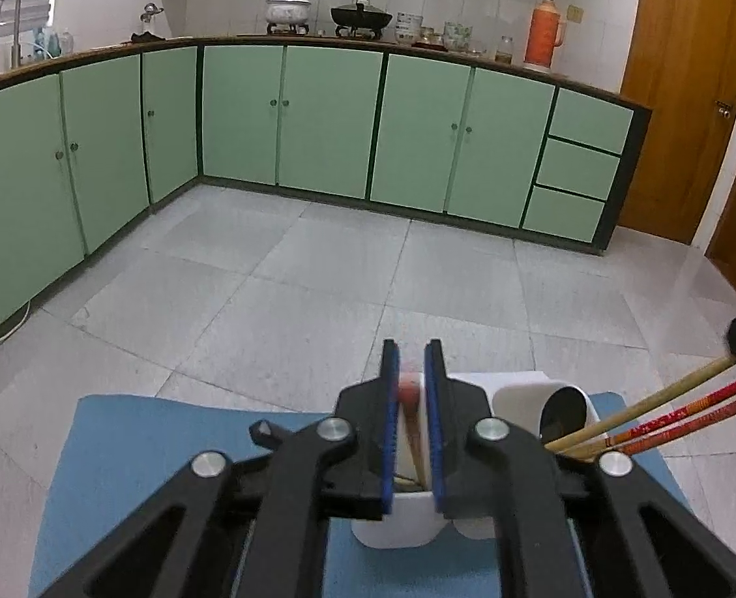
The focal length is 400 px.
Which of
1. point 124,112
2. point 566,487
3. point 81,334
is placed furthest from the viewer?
point 124,112

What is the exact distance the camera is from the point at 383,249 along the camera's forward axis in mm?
1629

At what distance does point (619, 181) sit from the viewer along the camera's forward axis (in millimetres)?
1522

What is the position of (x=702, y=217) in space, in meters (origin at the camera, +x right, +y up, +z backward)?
(2.268, 0.499, -1.990)

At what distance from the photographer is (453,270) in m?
1.541

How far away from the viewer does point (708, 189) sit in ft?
6.121

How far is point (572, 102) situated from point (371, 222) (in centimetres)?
105.7

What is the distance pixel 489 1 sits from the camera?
162.3 cm

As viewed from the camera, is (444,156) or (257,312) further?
(444,156)

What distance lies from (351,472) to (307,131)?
6.144ft

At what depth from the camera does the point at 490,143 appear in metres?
1.584

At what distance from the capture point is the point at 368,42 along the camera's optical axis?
1.451 metres

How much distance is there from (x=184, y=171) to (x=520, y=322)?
172.6cm

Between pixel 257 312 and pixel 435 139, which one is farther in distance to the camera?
pixel 435 139

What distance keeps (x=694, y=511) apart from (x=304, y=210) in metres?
1.929

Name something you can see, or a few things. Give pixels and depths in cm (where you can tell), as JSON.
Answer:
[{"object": "orange flask", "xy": [544, 34], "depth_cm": 129.2}, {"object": "white utensil holder", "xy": [402, 523], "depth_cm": 21.3}, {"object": "grey tiled floor", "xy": [311, 285], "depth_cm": 138.2}, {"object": "blue mat", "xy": [83, 481]}, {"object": "red-tipped chopstick", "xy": [409, 394]}]

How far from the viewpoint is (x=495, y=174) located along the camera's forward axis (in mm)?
1664

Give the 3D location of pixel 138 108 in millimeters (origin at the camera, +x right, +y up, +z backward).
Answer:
(-984, 750, -1335)
